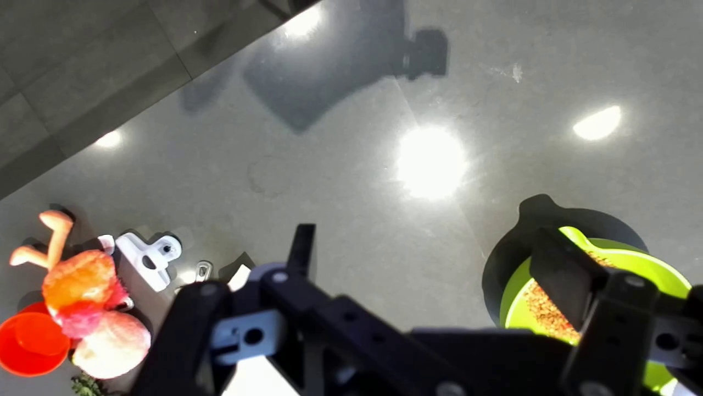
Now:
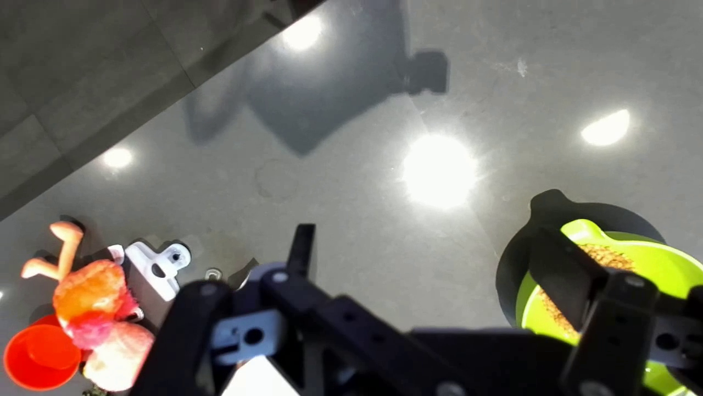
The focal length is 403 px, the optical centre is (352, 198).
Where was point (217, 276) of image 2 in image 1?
[208, 268]
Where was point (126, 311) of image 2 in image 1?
[116, 301]
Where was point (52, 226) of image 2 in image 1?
[42, 215]
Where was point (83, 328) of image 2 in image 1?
[72, 317]
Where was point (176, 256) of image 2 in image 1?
[166, 248]
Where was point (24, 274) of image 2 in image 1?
[12, 261]
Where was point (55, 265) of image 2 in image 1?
[44, 253]
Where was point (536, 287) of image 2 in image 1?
[523, 288]
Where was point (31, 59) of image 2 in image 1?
[18, 35]
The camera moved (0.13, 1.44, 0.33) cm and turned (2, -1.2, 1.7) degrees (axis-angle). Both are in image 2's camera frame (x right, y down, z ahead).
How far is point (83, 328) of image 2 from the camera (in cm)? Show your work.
Same point in image 1: (72, 317)
Lens distortion: small
With the camera's turn undone = (72, 317) rotated by (-2, 1.2, -1.7) degrees = (85, 339)
Shift in y = 339 − 328 = 11 px
Pixels from centre = 339 − 198 = 141 px
Depth = (focal length × move down − pixels from centre × move ahead) / shift = (403 × 1.44 − 141 × 0.33) / 11 = (580.32 − 46.53) / 11 = 533.79 / 11 = 48.5 cm
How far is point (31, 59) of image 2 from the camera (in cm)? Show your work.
Same point in image 1: (18, 35)
Lens distortion: small
With the camera's turn undone = (18, 35) rotated by (-2, 1.2, -1.7) degrees = (32, 63)
Shift in y = 63 − 59 = 4 px, too small to triangulate
Estimated depth ≈ 145.4 cm
